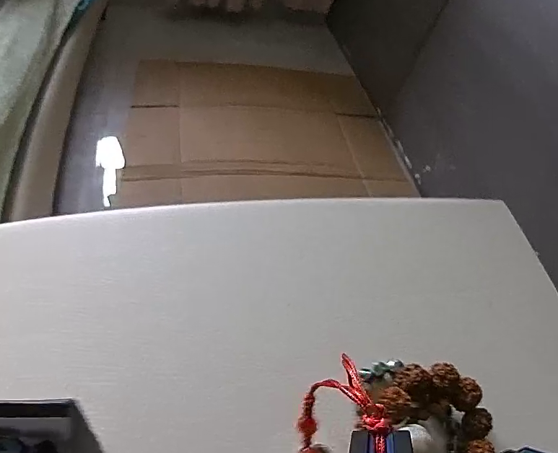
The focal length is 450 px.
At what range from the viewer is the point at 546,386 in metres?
0.236

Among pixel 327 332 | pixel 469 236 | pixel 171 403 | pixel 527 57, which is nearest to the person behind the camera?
pixel 171 403

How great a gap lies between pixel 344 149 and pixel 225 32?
0.670 meters

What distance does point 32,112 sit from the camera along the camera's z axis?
56.3 centimetres

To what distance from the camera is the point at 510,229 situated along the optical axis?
1.086 feet

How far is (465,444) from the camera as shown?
19.5 cm

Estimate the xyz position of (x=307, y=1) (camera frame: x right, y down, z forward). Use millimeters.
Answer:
(58, -840, 1498)

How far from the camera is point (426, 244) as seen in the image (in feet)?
0.973

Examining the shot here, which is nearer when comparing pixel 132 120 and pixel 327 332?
pixel 327 332

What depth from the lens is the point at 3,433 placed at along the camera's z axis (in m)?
0.133

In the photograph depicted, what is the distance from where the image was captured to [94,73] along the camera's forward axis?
1.125 metres

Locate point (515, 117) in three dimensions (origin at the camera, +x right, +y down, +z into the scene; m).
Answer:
(0.433, -0.229, 0.751)

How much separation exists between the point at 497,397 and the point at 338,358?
10.1cm

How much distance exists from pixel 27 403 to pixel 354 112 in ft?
3.943

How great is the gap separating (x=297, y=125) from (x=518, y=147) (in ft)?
1.822

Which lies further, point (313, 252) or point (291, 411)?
point (313, 252)

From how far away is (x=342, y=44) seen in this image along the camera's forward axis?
1480 mm

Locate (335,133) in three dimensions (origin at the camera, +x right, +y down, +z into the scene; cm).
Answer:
(13.7, -24.5, 113.8)

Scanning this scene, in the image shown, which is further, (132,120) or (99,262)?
(132,120)

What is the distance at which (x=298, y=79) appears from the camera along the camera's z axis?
4.207ft

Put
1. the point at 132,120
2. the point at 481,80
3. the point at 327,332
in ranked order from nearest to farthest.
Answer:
the point at 327,332, the point at 481,80, the point at 132,120

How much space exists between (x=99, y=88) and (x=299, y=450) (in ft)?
3.711

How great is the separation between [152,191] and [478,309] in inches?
28.99
